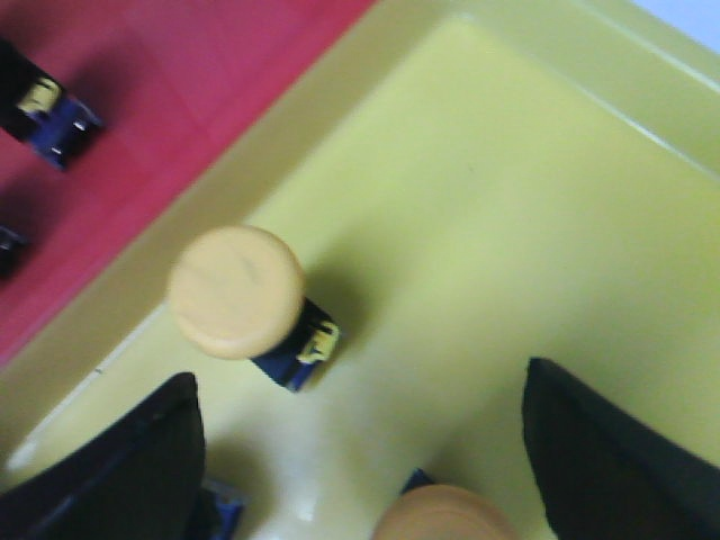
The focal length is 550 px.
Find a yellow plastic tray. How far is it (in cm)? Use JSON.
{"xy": [486, 179], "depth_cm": 23.5}
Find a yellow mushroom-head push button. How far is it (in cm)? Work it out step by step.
Location: (239, 303)
Opposite edges: (208, 354), (297, 261)
Size in the image = √((297 - 208)² + (354 - 261)²) = 129 px
Physical size ≈ 3.4 cm
Depth = focal length · physical size / size in the image = 550 · 3.4 / 129 = 14.5 cm
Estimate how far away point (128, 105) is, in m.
0.267
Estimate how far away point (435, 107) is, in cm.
24.9
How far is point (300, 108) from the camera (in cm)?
23.3
